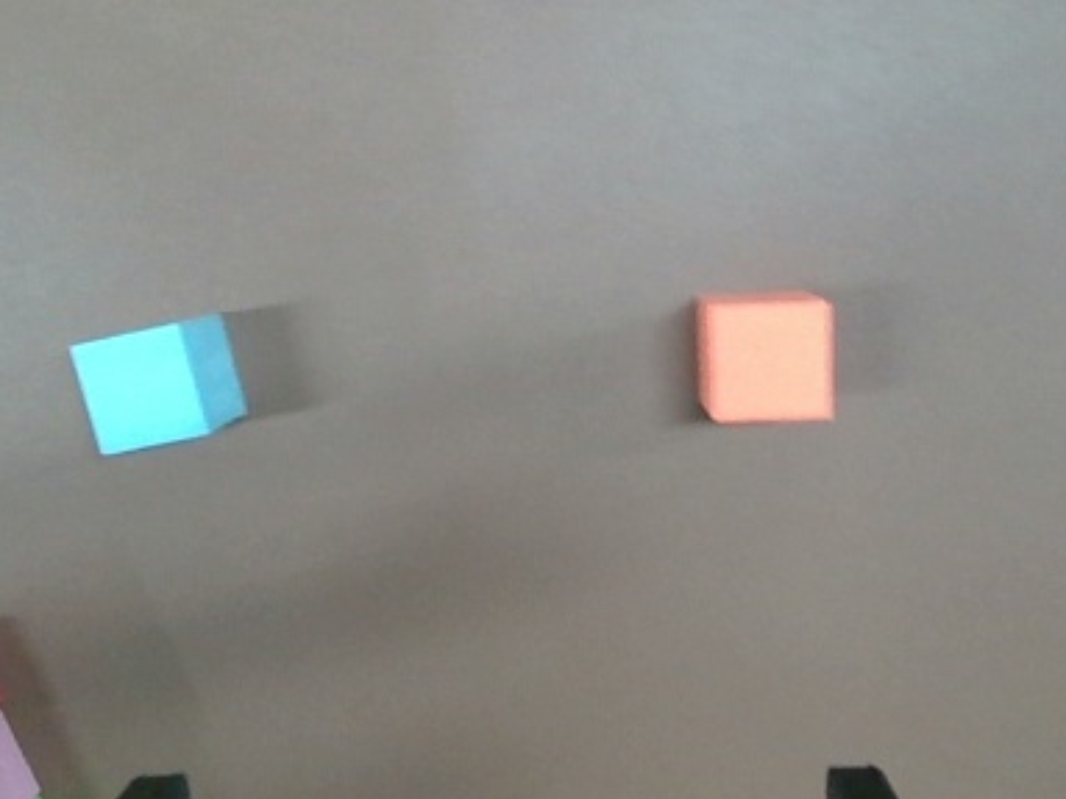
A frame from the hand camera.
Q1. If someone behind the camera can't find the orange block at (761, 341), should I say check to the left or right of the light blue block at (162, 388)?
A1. Right.

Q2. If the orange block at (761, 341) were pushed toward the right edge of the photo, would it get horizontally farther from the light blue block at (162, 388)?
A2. Yes.

